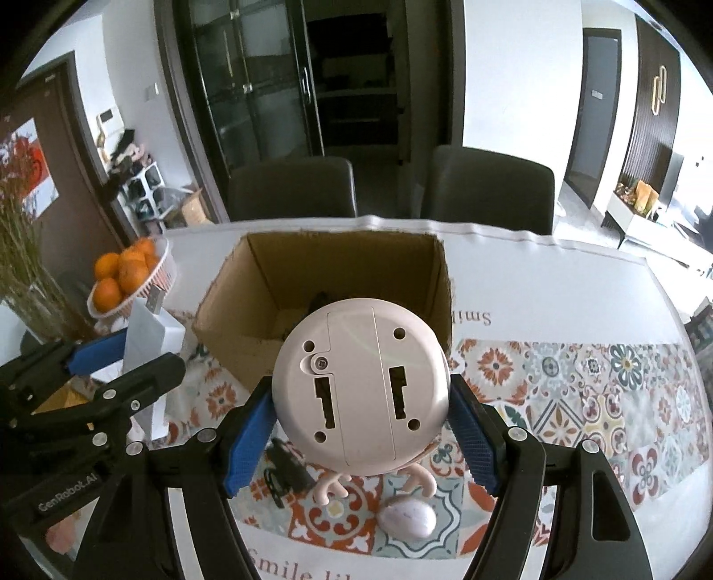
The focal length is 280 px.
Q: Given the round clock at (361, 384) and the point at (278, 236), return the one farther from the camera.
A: the point at (278, 236)
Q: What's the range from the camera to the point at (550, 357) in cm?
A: 32.9cm
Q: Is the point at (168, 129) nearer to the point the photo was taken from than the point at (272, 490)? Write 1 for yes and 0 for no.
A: 0
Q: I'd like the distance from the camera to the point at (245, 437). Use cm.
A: 7.6cm
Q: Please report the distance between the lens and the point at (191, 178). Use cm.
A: 139.7cm
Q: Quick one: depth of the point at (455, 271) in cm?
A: 45.6cm
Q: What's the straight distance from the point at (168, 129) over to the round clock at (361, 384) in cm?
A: 192.1cm
